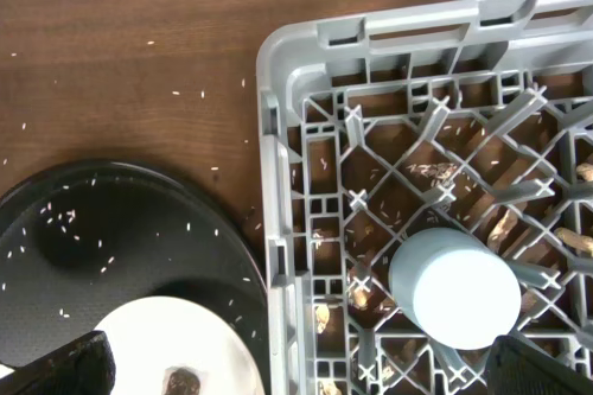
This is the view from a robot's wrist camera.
If the camera image were accidentally flipped horizontally twice, which side of the gripper would the light-blue cup be on, left or right? Format: JSON
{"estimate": "right"}
If you swept your gaze across the photo from one side edge to the other, which edge, right or left, should you start from to reach the light-blue cup as late as possible? Format: JSON
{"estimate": "left"}
